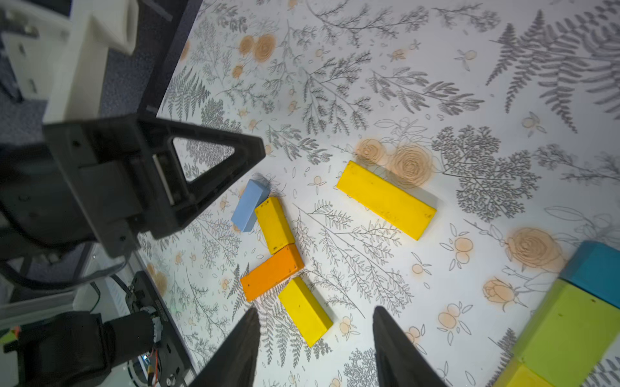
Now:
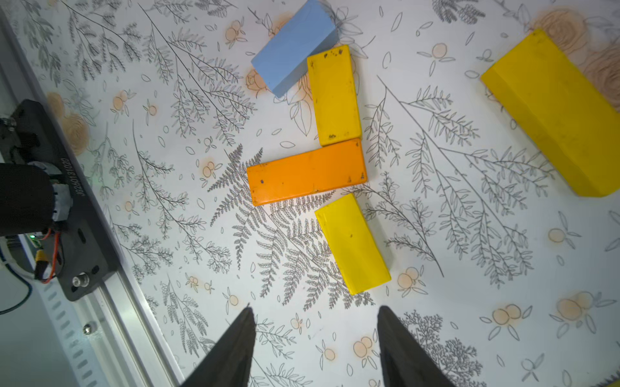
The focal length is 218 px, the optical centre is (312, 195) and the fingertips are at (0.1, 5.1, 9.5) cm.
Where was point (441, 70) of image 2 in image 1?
[322, 190]
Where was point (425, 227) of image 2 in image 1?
[344, 286]
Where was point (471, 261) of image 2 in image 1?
[377, 302]
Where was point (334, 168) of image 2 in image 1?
[280, 266]
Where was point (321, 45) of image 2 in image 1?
[259, 201]
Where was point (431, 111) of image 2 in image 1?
[324, 214]
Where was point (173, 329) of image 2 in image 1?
out of view
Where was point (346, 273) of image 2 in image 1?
[302, 332]
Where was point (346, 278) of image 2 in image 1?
[304, 336]
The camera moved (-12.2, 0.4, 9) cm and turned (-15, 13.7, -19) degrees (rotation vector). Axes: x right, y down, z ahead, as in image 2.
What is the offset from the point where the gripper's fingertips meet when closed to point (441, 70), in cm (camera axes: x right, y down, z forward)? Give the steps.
Same point in image 1: (322, 190)
Lens distortion: small
Without the rotation = (322, 190) rotated by (15, -13.7, 19) degrees = (280, 126)
Parallax in x = 280 - 441 = -161 px
Pixels from centre = 280 - 312 = -32 px
Depth = (focal length * move right - pixels from centre * move ahead) / parallax = (218 * (-12.2) - (-32) * 9) / (-161) = (-2659.6 - (-288)) / (-161) = -2371.6 / (-161) = 14.7 cm
Right of the camera ~ 8.7 cm
Down from the camera ~ -7.9 cm
Offset = (right, down, depth) - fingertips = (8.7, -7.9, 14.7) - (0.1, 5.1, 9.5) = (8.6, -13.0, 5.2) cm
Would closing now pinch that exact spot? no
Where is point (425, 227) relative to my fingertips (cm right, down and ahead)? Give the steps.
Same point in image 1: (344, 286)
Lens distortion: small
Without the rotation = (344, 286) rotated by (15, -13.7, 19) degrees = (271, 222)
Parallax in x = 271 - 425 = -154 px
Pixels from centre = 271 - 312 = -41 px
Depth = (focal length * move right - pixels from centre * move ahead) / parallax = (218 * (-12.2) - (-41) * 9) / (-154) = (-2659.6 - (-369)) / (-154) = -2290.6 / (-154) = 14.9 cm
Right of the camera = (x - centre x) * depth / focal length = (425 - 312) * 14.9 / 218 = 7.7 cm
Down from the camera = (y - centre y) * depth / focal length = (227 - 195) * 14.9 / 218 = 2.2 cm
Offset = (right, down, depth) - fingertips = (7.7, 2.2, 14.9) - (0.1, 5.1, 9.5) = (7.6, -2.9, 5.4) cm
Would closing now pinch that exact spot? no
